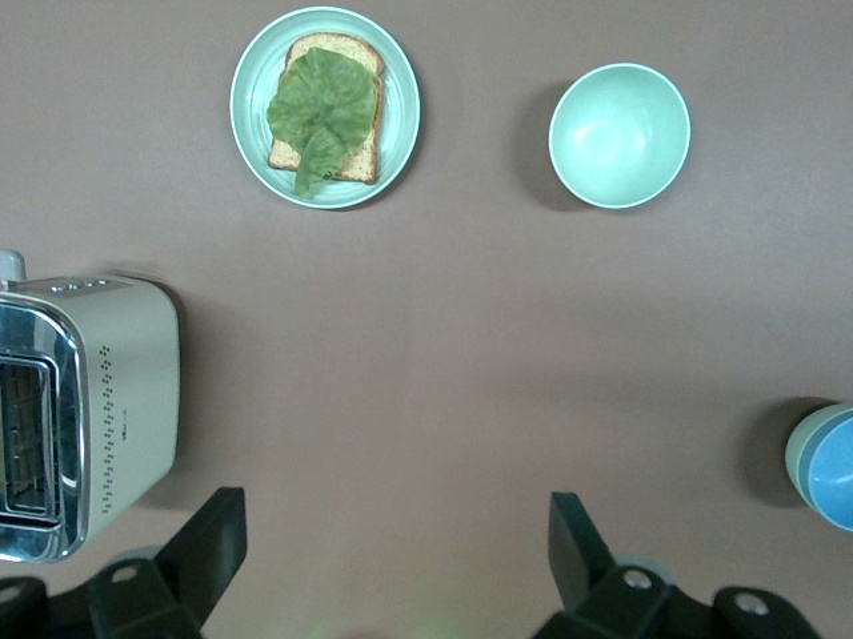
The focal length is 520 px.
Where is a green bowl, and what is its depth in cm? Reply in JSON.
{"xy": [620, 123], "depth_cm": 53.6}
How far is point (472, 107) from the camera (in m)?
0.550
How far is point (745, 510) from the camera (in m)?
0.618
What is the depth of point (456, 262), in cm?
58.0
